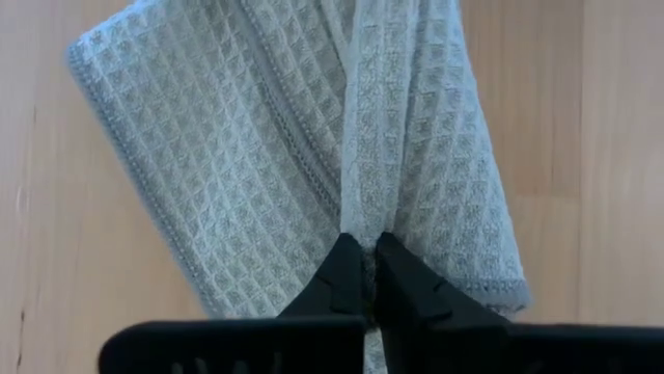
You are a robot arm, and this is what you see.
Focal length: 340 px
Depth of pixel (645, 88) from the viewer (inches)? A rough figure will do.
Around 4 inches.
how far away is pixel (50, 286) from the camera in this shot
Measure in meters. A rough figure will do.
Around 0.14 meters.
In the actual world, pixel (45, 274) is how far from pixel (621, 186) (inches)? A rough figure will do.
Around 9 inches.
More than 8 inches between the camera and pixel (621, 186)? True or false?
False.
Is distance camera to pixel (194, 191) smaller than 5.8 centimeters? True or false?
False.
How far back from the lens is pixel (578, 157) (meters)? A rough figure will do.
Around 0.12 meters.
